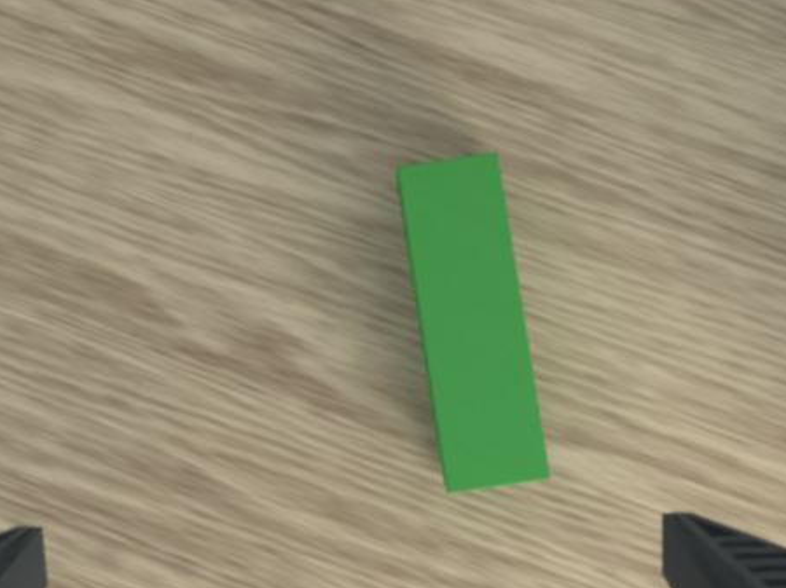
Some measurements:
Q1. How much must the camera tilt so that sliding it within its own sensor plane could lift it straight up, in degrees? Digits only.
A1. 89

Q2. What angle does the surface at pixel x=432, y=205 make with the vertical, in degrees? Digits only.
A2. 90

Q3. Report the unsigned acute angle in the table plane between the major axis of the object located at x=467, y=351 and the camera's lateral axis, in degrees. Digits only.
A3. 81

